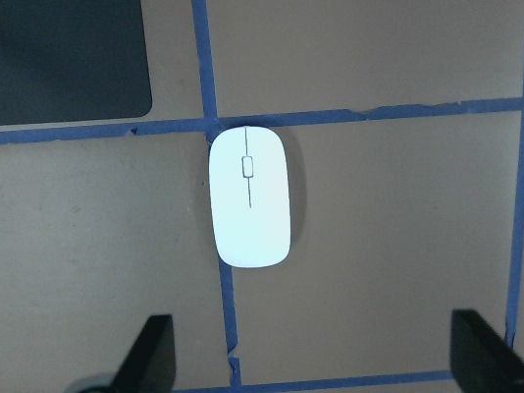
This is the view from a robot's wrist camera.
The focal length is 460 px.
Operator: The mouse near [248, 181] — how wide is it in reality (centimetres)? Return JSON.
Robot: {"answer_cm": 5.9}
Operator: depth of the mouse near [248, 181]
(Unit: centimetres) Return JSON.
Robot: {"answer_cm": 34.5}
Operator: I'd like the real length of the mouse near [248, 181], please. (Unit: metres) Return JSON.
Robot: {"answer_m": 0.115}
